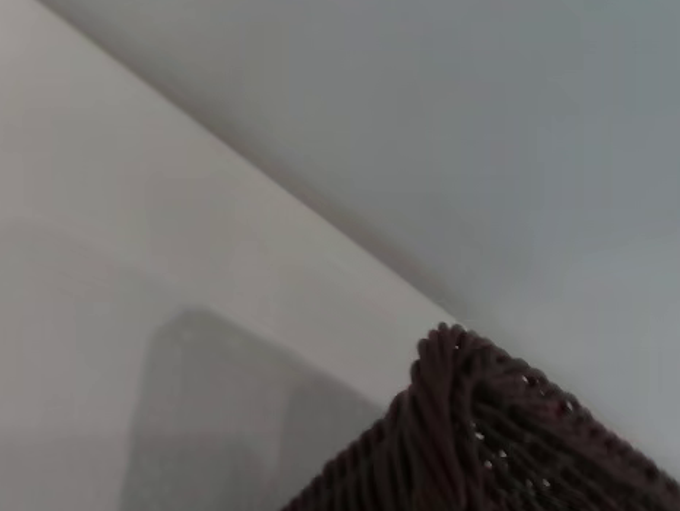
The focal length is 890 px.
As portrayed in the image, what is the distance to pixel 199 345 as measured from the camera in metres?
0.300

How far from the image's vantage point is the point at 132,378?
273 millimetres

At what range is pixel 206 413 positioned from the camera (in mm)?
292

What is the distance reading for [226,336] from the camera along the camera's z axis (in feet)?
1.027
